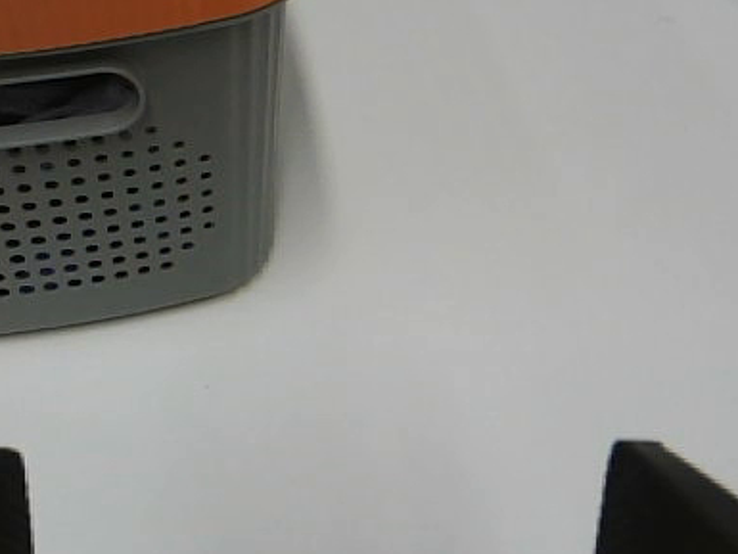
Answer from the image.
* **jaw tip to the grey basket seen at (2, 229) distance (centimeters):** 29.7
